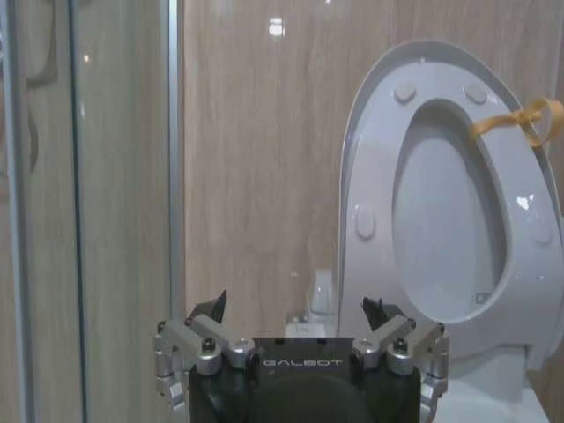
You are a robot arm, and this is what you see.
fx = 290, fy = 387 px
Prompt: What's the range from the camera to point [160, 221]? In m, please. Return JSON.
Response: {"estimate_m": 0.721}

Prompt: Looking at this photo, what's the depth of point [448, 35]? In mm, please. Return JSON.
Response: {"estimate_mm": 760}

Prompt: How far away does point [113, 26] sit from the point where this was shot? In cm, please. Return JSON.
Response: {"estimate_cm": 74.3}

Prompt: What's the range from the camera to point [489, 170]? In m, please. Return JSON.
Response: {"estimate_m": 0.502}

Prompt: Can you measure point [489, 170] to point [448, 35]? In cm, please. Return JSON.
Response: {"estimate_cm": 41.2}

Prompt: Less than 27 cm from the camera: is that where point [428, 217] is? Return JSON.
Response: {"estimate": false}

